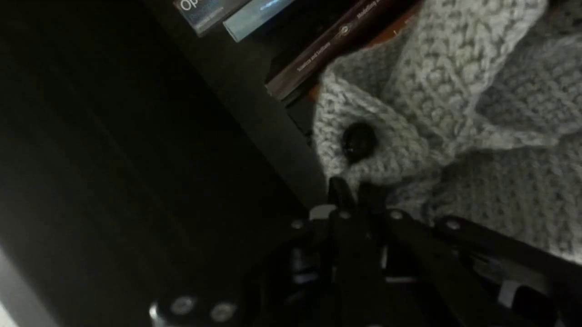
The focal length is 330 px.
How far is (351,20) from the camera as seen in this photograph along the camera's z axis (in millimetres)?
285

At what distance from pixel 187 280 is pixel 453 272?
0.07 meters

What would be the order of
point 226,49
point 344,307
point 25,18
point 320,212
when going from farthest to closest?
point 226,49, point 25,18, point 320,212, point 344,307

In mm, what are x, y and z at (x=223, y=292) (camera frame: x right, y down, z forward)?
(-18, 34, 87)

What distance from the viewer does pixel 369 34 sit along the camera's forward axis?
288mm

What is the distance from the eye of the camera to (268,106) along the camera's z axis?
0.51 meters

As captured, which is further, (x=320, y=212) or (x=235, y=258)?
(x=320, y=212)

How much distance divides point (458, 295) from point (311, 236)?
51 mm

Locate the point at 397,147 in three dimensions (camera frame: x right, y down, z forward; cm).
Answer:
(4.6, -0.7, 14.5)

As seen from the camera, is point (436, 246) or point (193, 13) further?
point (193, 13)

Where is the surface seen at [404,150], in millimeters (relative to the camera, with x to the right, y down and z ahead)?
(49, -6, 144)

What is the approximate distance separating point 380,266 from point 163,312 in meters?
0.06

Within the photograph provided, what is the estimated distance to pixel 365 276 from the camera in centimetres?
8.7

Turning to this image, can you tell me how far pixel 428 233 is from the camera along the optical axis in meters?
0.11

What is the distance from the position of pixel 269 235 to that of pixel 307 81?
0.22 metres

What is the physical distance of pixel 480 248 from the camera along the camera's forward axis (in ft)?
0.35

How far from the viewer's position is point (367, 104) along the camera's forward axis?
145 millimetres

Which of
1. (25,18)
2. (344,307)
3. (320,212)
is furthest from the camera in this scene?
(25,18)

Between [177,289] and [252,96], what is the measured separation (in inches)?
17.40

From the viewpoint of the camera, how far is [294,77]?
0.30m

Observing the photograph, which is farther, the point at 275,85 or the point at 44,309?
the point at 275,85

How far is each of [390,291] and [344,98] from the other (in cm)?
9.0

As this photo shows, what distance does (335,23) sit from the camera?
0.29 metres
